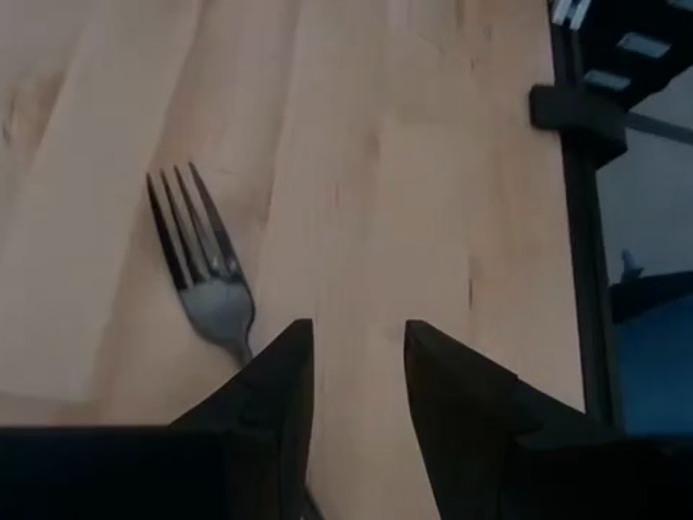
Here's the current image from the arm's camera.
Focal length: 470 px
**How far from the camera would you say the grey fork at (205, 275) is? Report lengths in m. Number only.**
0.175

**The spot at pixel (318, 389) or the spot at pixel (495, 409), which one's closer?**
spot at pixel (495, 409)

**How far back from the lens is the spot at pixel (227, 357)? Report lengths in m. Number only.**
0.172

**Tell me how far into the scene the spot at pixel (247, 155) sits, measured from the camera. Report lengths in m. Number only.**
0.199

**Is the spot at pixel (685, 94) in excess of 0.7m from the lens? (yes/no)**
Yes.

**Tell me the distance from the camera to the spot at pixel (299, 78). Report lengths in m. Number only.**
0.219

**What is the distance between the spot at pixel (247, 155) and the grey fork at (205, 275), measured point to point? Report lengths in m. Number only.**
0.057

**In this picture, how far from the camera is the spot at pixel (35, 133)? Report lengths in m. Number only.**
0.176

